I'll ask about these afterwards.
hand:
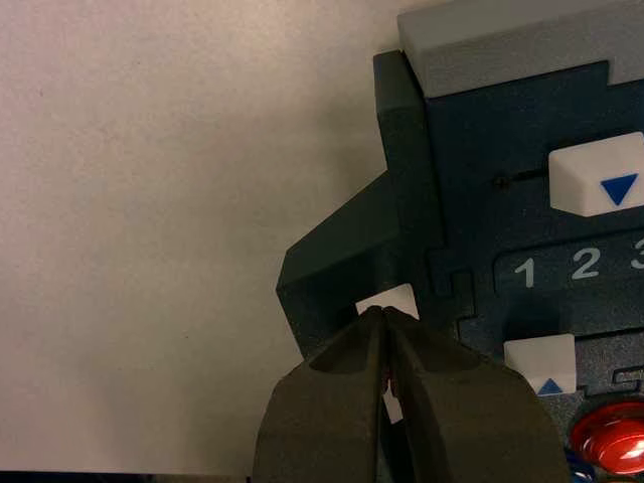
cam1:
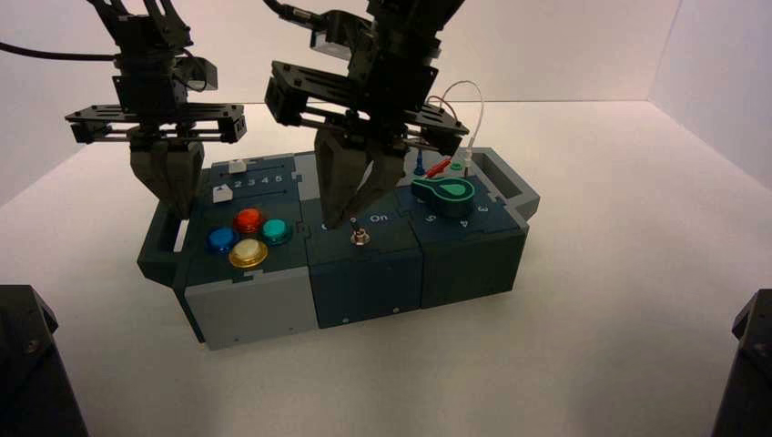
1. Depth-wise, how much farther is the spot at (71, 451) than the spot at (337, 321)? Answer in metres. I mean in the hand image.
Around 0.206 m deeper.
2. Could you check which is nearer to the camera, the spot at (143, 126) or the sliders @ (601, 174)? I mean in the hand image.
The sliders @ (601, 174) is closest.
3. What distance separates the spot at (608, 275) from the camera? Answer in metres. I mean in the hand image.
That's 0.104 m.
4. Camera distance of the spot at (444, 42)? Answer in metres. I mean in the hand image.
0.079 m from the camera.
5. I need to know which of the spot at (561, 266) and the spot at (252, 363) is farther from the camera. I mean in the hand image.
It would be the spot at (252, 363).
